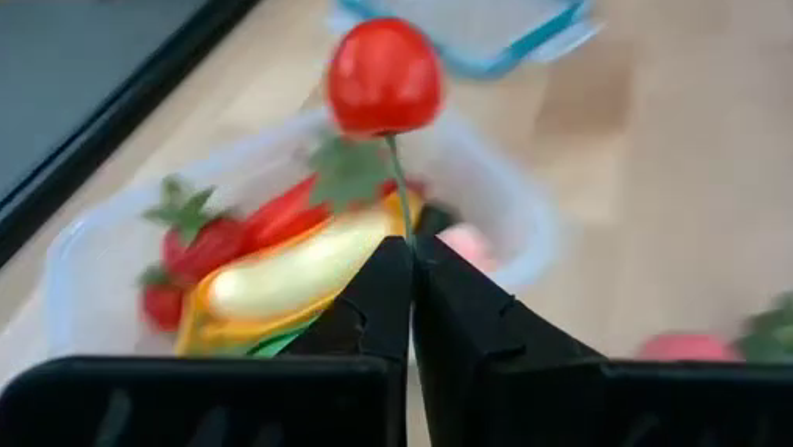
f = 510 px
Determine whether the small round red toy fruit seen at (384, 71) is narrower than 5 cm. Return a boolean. true
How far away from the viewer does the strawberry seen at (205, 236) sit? The strawberry seen at (205, 236) has a depth from the camera of 19.8 cm.
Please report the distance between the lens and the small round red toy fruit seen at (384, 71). Measured from the camera, the small round red toy fruit seen at (384, 71) is 9.5 cm away.
